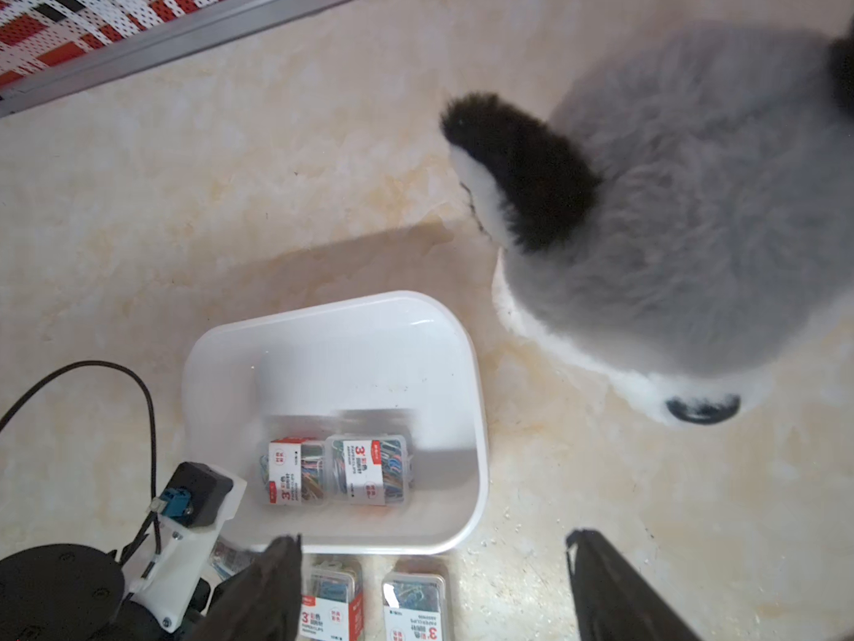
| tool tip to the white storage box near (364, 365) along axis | 242 millimetres. |
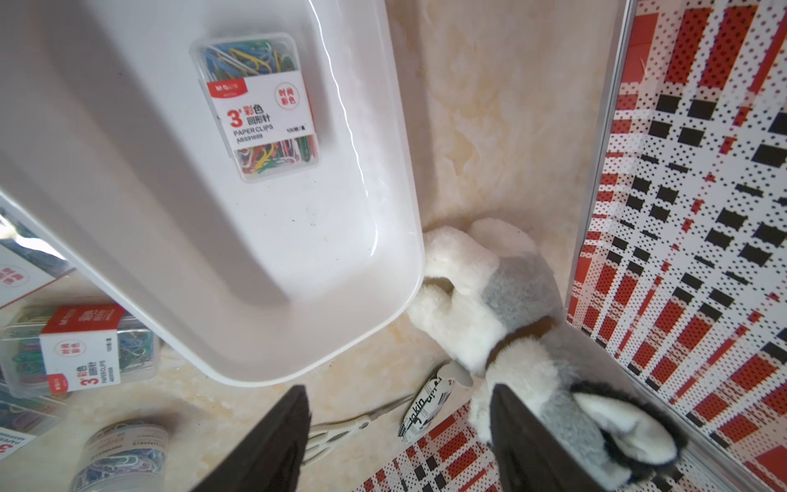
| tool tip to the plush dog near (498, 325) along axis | 122 millimetres. |
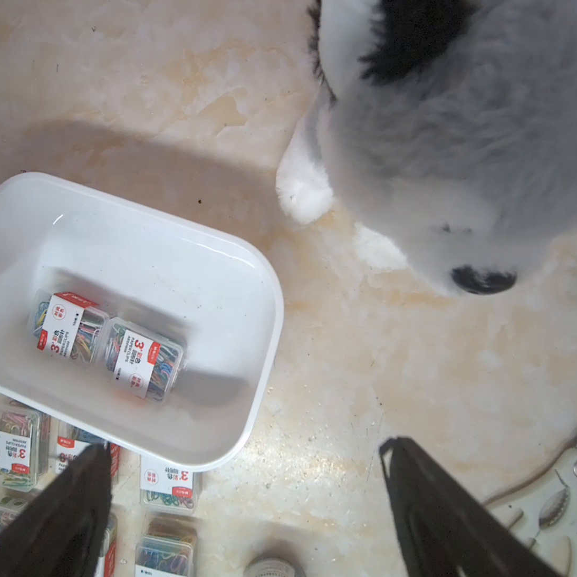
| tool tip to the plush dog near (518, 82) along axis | 30 millimetres. |
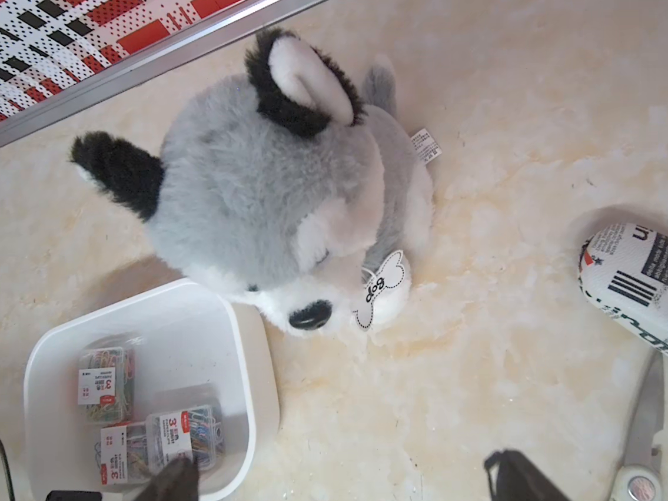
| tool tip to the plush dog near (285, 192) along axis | 82 millimetres. |
